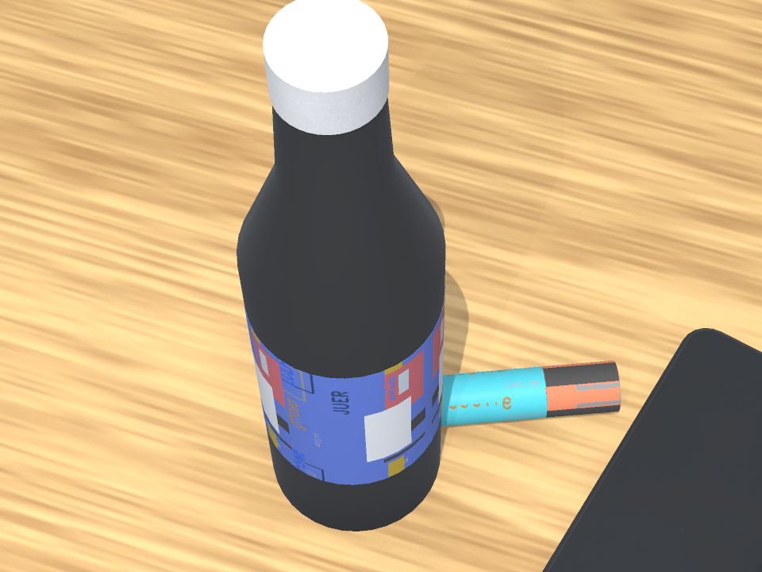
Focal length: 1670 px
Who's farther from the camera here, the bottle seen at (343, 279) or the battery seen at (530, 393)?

Looks like the battery.

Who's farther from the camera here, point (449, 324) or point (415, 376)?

Looks like point (449, 324).

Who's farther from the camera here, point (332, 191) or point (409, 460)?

Looks like point (409, 460).

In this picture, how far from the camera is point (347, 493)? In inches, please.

About 21.8 inches from the camera.

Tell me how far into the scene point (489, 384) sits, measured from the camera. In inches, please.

I'd say 23.2 inches.

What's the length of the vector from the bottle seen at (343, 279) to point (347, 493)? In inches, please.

My estimate is 5.0 inches.

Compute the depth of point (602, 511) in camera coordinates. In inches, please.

It's about 22.7 inches away.

